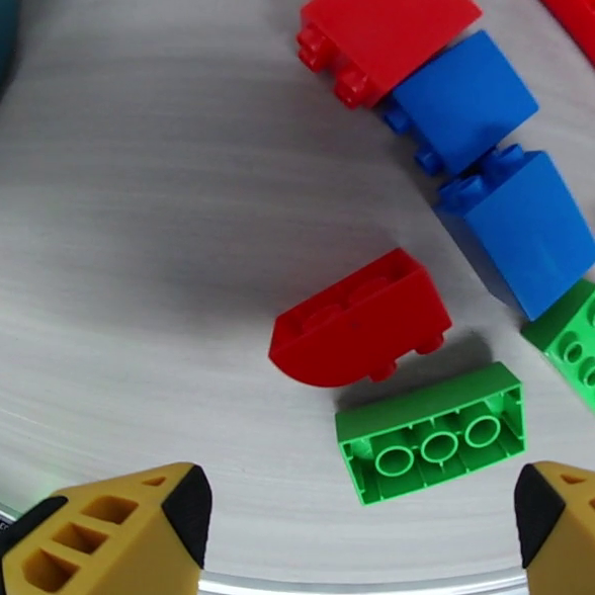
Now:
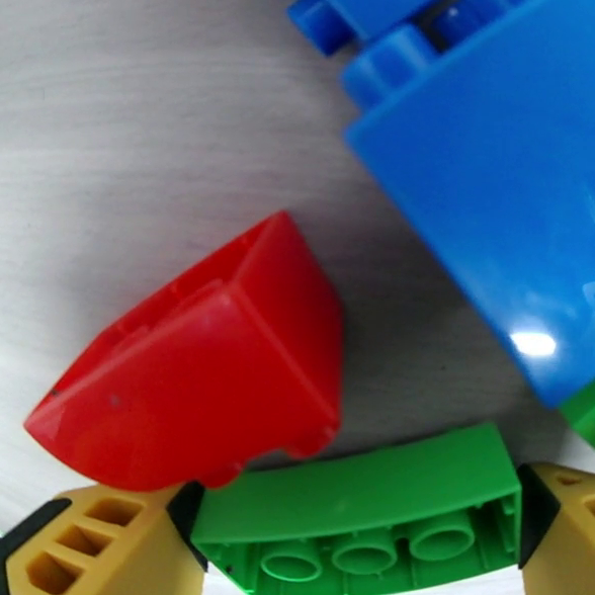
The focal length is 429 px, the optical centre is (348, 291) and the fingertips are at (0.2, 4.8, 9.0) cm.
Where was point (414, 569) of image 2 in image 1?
[465, 458]
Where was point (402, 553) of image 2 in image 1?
[460, 440]
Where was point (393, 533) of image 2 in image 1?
[456, 421]
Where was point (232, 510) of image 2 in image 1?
[365, 415]
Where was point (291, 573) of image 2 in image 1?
[393, 467]
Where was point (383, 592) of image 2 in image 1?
[448, 478]
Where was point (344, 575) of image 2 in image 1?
[423, 466]
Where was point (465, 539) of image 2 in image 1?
[495, 428]
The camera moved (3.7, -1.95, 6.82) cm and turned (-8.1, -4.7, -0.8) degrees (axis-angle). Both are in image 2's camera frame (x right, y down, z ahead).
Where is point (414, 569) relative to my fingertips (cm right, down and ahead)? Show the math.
Match in image 1: (465, 458)
Lens distortion: too large to triangulate
Estimated depth: about 7.7 cm
Right of the camera: about 1.4 cm
Down from the camera: about 6.1 cm
From the fingertips = (right, down, depth) - fingertips = (1.4, 6.1, 7.7) - (0.2, 4.8, 9.0) = (1.2, 1.3, -1.3) cm
Is that point where the fingertips would close? yes
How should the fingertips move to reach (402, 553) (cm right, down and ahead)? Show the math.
Match in image 1: (460, 440)
Lens distortion: too large to triangulate
Estimated depth: about 8.2 cm
Right of the camera: about 1.2 cm
Down from the camera: about 5.9 cm
From the fingertips = (right, down, depth) - fingertips = (1.2, 5.9, 8.2) - (0.2, 4.8, 9.0) = (1.0, 1.1, -0.8) cm
Is that point where the fingertips would close? yes
